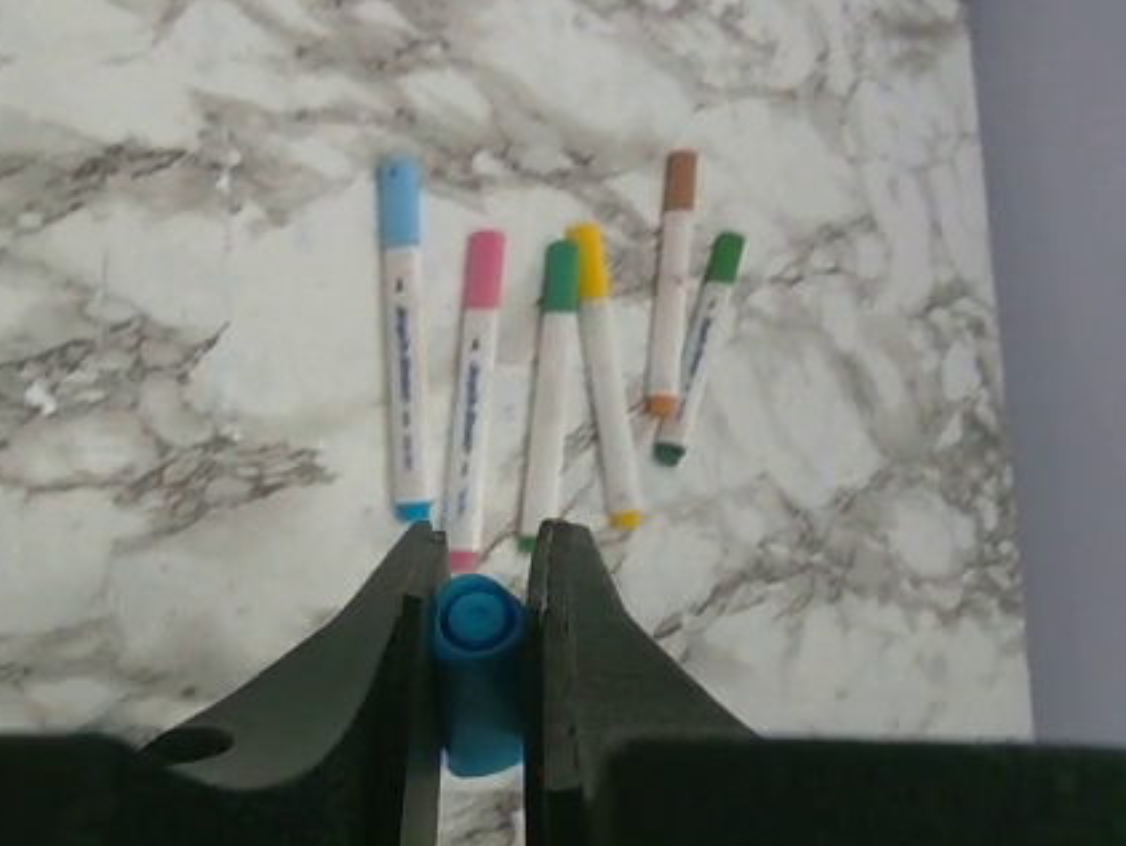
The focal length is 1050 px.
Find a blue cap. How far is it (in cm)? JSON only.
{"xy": [396, 177], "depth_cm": 35.3}
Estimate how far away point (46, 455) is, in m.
0.272
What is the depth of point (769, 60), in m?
0.548
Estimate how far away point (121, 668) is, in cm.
28.0
